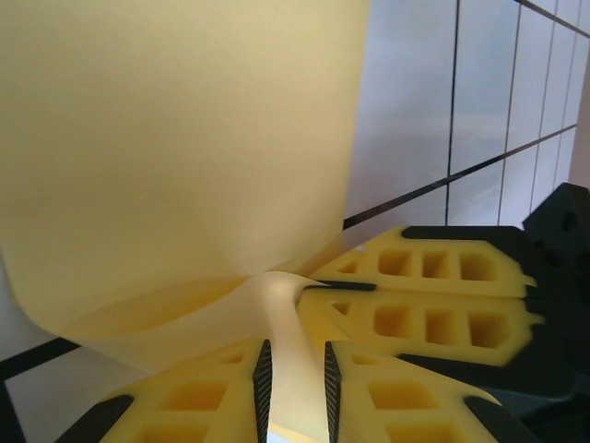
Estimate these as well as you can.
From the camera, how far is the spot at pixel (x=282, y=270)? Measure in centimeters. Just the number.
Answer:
11.5
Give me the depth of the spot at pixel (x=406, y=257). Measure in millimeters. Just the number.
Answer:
121
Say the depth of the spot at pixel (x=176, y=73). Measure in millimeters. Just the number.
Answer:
81
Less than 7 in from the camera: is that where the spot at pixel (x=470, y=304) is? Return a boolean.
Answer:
True
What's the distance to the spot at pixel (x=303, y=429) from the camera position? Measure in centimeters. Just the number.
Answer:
12.8
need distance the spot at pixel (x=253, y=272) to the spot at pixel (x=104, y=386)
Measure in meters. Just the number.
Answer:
0.046
